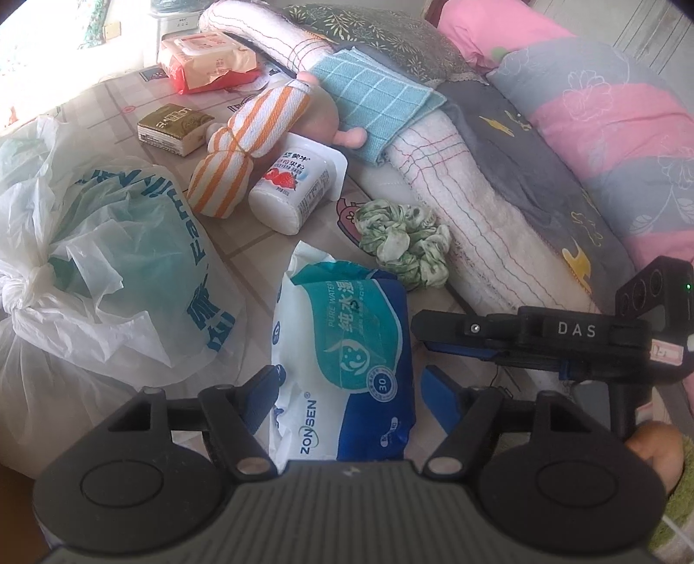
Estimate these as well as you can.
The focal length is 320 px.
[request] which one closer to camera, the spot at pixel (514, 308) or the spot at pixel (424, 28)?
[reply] the spot at pixel (514, 308)
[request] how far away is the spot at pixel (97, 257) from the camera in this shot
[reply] around 0.122m
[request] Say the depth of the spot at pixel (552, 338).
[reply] around 0.127m
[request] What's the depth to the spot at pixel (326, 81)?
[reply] around 0.322m
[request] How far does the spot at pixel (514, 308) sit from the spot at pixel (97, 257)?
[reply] around 0.301m
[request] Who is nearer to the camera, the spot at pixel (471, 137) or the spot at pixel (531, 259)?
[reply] the spot at pixel (531, 259)
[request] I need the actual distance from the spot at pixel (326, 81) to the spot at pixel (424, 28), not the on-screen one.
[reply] around 0.474m
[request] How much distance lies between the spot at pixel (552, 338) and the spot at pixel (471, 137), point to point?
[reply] around 0.283m
